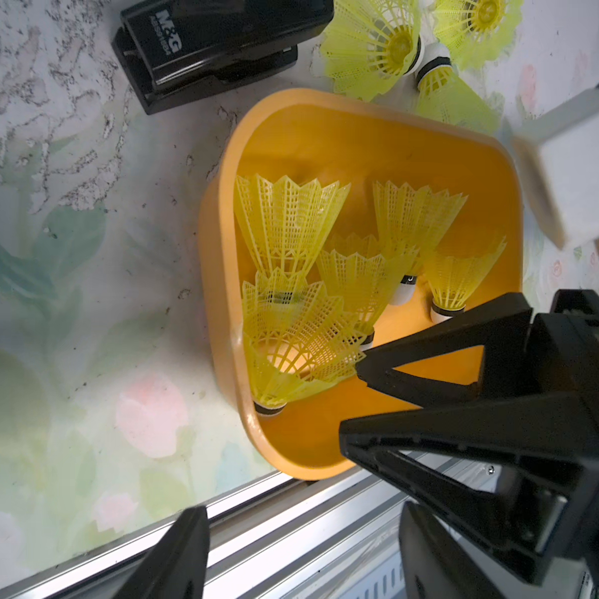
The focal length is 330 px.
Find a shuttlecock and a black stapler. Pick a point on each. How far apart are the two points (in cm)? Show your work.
Shuttlecock: pixel (372, 32), depth ≈ 21.4 cm
Black stapler: pixel (192, 48), depth ≈ 14.1 cm
Gap across the image ≈ 11.2 cm
Depth gap = 21.4 - 14.1 = 7.3 cm
Total distance = √(gap across the image² + depth gap²) = √(11.2² + 7.3²) = 13.4 cm
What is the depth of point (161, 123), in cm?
16.8
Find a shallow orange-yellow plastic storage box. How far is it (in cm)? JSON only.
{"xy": [309, 134], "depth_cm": 16.5}
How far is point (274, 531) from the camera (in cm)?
23.2
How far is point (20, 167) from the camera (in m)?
0.14
